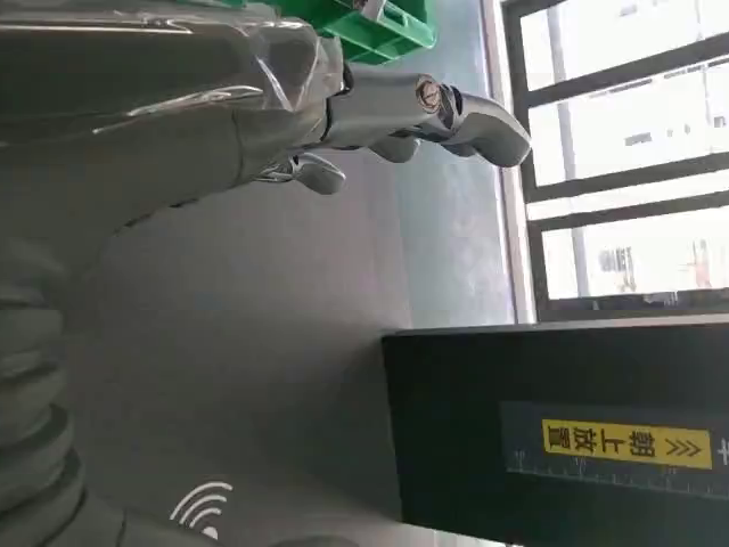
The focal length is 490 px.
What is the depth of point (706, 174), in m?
1.03
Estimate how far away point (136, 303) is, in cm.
17.4
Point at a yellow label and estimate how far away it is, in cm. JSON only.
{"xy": [611, 441], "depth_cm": 23.1}
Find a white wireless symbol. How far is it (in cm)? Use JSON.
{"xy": [197, 507], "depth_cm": 18.2}
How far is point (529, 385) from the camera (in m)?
0.25
